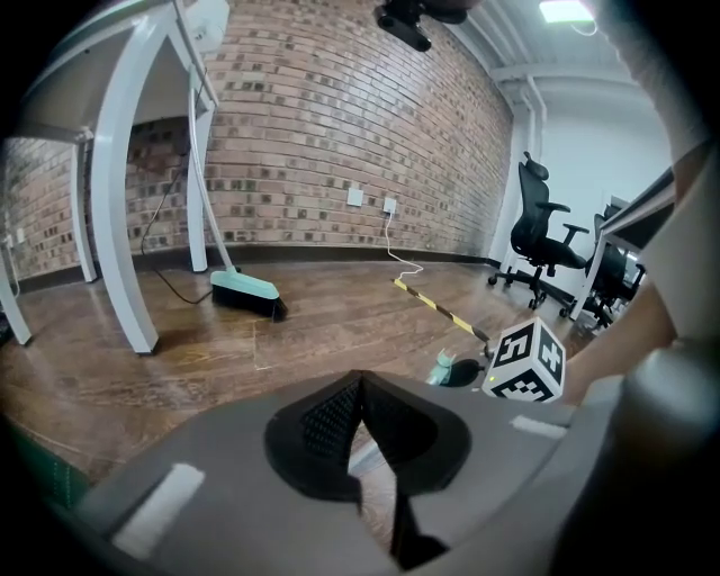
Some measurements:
From the viewpoint of this photo, the spot at 379,252 is 114.6 cm away.
As for the spot at 420,321 and the spot at 452,363, the farther away is the spot at 420,321.
From where the picture was taken, the spot at 412,360 is about 37.8 cm away.
The distance separating the spot at 379,252 and the spot at 420,321 is roughly 70.1 cm.
From the viewpoint of this photo, the spot at 431,183 is 111.6 cm away.
The photo places the spot at 215,196 at a depth of 57.0 cm.
The distance between the camera and the spot at 281,263 comes out to 84.2 cm.
